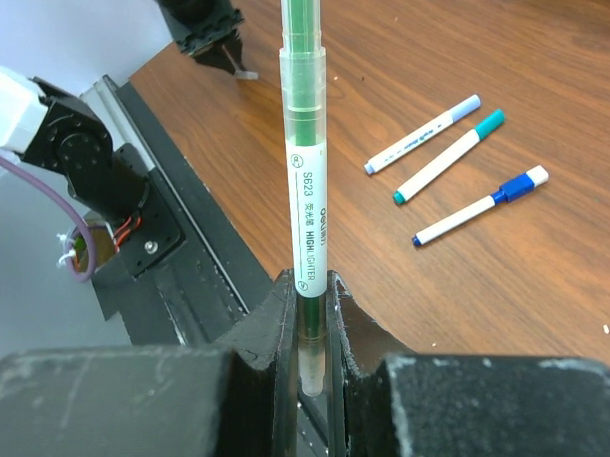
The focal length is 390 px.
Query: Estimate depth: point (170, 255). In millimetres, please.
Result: 419 millimetres from the camera.
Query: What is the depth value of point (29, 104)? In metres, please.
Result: Approximately 0.330 metres.
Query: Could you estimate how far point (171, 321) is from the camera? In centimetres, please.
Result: About 37.7 centimetres.
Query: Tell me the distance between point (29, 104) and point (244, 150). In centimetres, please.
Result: It's about 20.3 centimetres.
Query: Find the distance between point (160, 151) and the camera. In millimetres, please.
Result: About 513 millimetres.
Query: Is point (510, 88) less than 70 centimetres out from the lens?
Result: yep
